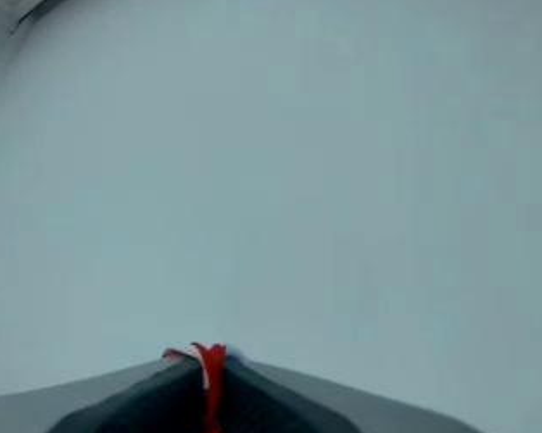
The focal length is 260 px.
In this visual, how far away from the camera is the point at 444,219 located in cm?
36.4

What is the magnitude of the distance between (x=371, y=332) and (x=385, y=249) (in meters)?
0.12

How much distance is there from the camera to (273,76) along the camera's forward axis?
0.49 meters

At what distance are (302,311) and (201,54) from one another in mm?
599

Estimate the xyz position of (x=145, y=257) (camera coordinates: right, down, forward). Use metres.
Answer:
(-0.229, 0.077, 0.440)

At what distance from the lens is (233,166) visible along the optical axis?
45.5cm

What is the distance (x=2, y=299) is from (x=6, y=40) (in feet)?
6.22

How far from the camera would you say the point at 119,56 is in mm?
649

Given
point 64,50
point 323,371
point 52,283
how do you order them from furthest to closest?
point 64,50
point 52,283
point 323,371

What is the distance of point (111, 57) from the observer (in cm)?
66.0

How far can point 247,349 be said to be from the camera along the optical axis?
1.194ft

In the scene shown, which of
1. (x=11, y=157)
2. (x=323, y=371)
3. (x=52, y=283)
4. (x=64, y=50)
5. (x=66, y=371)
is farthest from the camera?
(x=64, y=50)

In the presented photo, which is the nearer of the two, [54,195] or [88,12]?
[54,195]

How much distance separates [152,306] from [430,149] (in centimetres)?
53.2

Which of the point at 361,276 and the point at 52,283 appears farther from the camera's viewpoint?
the point at 52,283

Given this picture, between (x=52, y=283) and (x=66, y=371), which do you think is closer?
(x=66, y=371)

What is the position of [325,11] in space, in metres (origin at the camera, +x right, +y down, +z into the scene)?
(0.141, -0.463, 0.521)

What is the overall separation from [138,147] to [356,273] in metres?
0.49

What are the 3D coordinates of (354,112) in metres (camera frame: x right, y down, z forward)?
(0.146, -0.175, 0.437)

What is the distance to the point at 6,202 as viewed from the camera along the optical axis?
60.1 centimetres

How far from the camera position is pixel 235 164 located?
17.90 inches

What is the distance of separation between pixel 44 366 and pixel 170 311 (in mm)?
414

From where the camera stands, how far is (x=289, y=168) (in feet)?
1.42
